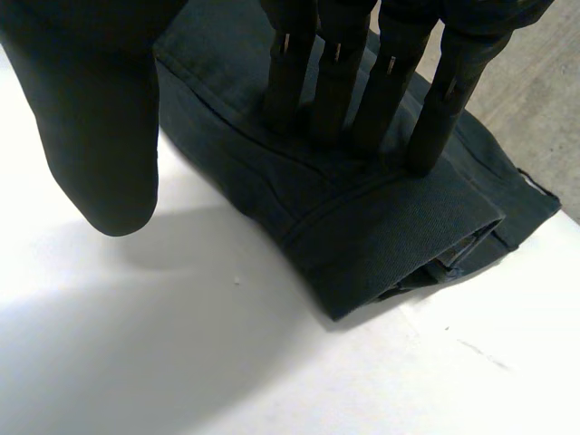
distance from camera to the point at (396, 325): 16.3 centimeters.
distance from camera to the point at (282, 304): 13.7 centimeters.
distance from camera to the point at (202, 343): 11.5 centimeters.
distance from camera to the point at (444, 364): 16.1 centimeters.
